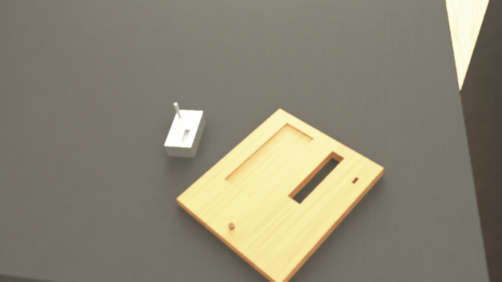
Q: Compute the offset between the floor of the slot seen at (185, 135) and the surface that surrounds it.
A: about 0.6 cm
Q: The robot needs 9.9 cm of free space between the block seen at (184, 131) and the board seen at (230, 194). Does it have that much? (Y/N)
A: N
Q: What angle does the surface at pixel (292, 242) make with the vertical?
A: about 90°
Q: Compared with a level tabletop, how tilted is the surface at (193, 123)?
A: about 1°
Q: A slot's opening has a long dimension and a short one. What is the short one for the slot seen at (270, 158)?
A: about 5.3 cm
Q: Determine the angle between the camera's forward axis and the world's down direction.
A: about 41°
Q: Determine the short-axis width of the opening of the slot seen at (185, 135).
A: about 0.9 cm
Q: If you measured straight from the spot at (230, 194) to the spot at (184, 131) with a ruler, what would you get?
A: about 14.0 cm
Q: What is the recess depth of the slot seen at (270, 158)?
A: about 0.5 cm
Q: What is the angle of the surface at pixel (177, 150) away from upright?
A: about 2°
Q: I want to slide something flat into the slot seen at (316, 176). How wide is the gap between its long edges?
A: about 2.2 cm
